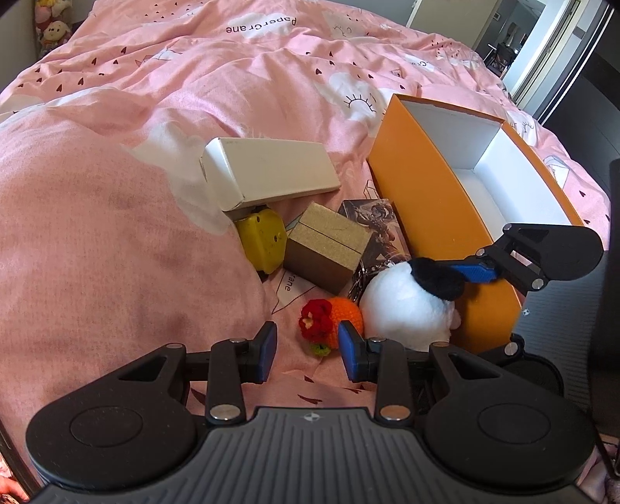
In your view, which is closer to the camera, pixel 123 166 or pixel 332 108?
pixel 123 166

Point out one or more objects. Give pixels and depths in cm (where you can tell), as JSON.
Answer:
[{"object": "pink bed quilt", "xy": [117, 232], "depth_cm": 12.4}, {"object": "glossy yellow toy", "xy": [261, 242], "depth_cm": 23.2}, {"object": "crocheted orange ball", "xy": [342, 316]}, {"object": "orange box", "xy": [421, 217], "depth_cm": 27.7}, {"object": "long cream carton", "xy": [267, 171], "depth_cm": 23.5}, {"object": "rigid brown cardboard box", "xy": [327, 248], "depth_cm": 22.6}]

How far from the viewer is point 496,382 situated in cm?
6.1

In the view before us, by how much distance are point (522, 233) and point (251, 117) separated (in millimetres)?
276

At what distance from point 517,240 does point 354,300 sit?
0.485ft

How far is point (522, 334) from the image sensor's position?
0.348 ft

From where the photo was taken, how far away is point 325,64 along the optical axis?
431mm

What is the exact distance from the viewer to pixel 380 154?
33.9cm

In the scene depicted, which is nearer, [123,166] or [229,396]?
[229,396]

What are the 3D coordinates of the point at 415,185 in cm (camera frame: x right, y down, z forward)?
(10.8, -7.7, 28.1)

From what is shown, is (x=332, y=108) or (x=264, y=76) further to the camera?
(x=332, y=108)

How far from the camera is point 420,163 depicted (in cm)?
26.6

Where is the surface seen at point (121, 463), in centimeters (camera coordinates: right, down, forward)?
(-3.5, 3.8, 3.4)

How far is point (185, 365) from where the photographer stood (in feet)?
0.30

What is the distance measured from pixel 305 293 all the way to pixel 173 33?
0.60 m

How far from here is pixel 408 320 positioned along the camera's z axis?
19.3 cm

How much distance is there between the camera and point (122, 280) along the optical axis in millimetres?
114

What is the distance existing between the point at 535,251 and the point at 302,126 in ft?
1.00
